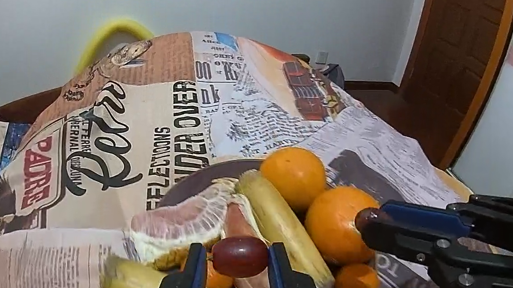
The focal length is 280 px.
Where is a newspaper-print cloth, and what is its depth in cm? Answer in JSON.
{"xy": [167, 106], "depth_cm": 42.5}
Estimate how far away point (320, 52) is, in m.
1.64
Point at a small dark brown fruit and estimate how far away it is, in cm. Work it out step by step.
Position in the image: (237, 256)
Edges: (239, 236), (241, 277)
Size in pixels = √((241 − 239)² + (277 − 236)²) = 41 px
Real size ≈ 1.8 cm
Depth = focal length × real size / size in pixels = 280 × 1.8 / 41 = 12.3 cm
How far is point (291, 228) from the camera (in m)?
0.19
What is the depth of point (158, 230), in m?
0.20
